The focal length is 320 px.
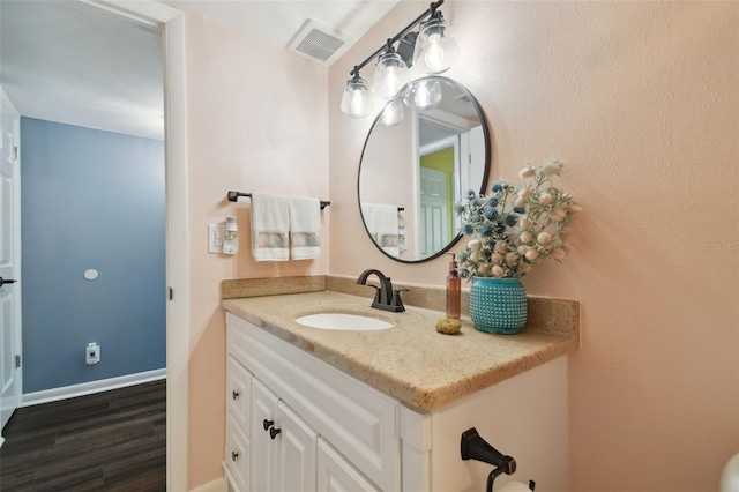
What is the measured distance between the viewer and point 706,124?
64 centimetres

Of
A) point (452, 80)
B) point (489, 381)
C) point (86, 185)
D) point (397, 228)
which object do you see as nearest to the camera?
point (489, 381)

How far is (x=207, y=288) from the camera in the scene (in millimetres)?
1404

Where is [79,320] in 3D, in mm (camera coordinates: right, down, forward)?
(-2190, 562, 2393)

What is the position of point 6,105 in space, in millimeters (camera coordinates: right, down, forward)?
(-2228, -861, 1946)

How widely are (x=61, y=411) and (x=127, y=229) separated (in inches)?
52.3

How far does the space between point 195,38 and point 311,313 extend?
131cm

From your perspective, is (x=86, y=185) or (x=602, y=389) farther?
(x=86, y=185)

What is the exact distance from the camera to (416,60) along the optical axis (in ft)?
3.73

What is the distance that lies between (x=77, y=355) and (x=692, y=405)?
11.1 feet

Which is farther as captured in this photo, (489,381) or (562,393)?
(562,393)

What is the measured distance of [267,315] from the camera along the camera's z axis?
1.06 metres

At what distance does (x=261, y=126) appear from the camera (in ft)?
5.14

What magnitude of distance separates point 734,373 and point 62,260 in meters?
3.44

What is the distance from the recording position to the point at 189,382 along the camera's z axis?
53.5 inches

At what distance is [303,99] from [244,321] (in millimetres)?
1183

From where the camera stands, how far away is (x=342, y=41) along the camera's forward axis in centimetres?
158

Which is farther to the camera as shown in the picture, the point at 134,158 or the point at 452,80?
the point at 134,158

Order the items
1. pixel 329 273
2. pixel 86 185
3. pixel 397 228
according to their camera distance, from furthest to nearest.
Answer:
pixel 86 185 → pixel 329 273 → pixel 397 228

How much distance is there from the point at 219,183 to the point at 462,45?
1139mm

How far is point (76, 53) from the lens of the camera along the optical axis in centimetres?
161

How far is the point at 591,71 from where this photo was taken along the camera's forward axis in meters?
0.80

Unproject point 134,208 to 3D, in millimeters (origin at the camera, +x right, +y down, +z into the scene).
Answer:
(-1931, -308, 2607)
